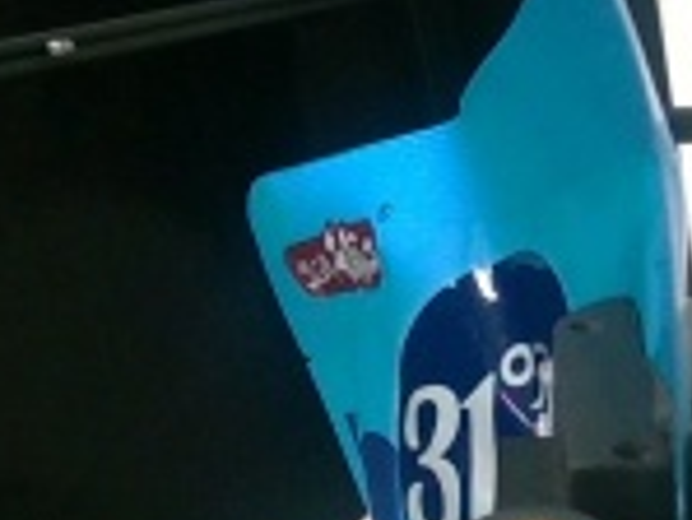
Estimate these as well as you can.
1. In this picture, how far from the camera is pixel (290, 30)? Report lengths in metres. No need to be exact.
around 1.51 metres
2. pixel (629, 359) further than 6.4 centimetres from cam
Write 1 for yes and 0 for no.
1
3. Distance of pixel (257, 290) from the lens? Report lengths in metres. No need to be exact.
around 1.54 metres
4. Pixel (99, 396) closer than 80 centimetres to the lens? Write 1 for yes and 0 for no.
0
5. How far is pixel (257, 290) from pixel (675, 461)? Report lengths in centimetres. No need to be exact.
around 147 centimetres
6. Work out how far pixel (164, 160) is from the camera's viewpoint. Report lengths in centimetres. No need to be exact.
around 143 centimetres
